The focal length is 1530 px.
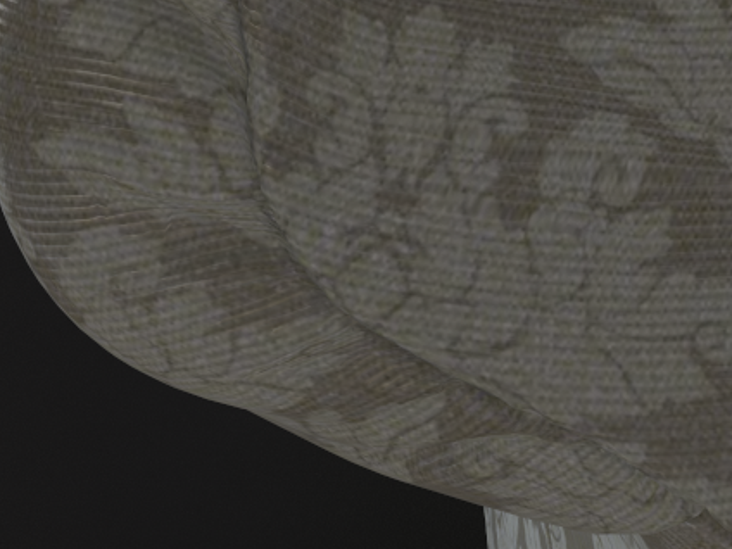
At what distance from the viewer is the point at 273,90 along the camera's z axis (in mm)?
351

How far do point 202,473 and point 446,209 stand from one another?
168cm

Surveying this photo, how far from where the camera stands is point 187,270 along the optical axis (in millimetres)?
356

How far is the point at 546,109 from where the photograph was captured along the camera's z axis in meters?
0.36

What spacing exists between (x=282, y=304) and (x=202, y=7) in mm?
69

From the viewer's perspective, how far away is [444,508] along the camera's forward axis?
2.03 metres

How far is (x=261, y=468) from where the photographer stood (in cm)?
201

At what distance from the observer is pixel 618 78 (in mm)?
360

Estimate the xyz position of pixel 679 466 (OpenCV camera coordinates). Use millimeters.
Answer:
(76, 47, 365)

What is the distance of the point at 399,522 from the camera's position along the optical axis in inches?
79.6

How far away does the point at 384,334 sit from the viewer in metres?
0.36

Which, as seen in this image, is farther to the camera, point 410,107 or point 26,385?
point 26,385

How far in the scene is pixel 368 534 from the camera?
2020mm

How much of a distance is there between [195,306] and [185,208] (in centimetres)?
2

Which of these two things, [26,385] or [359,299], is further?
[26,385]

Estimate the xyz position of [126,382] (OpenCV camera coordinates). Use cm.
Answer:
(-30, 14, 199)

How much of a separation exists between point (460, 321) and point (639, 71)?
74 millimetres

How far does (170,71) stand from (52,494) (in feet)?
5.59

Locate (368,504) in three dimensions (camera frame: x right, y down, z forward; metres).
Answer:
(0.00, 0.30, 2.02)

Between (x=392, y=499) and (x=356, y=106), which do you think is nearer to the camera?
(x=356, y=106)

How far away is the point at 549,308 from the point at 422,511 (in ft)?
5.56
